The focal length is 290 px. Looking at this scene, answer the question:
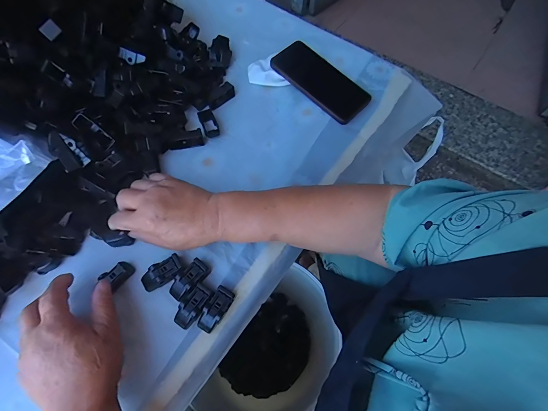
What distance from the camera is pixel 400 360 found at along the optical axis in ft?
0.809

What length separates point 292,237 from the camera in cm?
33.2

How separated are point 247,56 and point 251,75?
0.168 ft

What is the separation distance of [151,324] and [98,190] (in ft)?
0.571

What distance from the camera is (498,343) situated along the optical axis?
0.614 ft

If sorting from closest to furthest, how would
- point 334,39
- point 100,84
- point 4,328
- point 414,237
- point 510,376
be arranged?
point 510,376 → point 414,237 → point 4,328 → point 100,84 → point 334,39

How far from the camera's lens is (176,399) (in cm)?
30.2

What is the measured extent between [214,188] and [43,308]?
0.218 m

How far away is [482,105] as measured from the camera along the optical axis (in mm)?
1129

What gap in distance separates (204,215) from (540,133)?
133.7 centimetres

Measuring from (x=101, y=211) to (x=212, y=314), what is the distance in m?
0.194

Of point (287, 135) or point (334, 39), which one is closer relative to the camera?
point (287, 135)

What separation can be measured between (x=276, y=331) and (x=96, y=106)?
0.635m

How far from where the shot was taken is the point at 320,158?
0.428m

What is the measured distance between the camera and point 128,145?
0.396 meters

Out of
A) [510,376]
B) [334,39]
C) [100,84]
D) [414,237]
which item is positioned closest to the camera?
[510,376]

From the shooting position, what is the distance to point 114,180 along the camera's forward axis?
0.375 meters

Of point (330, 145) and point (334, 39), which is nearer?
point (330, 145)

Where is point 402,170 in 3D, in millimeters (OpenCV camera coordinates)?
(335, -92, 760)

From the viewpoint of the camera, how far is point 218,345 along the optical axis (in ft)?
1.053

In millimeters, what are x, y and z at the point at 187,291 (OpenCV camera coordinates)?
(-97, 97, 326)

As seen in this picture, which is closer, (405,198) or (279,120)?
(405,198)

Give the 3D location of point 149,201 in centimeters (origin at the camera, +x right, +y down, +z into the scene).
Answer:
(-13.3, -0.4, 31.0)
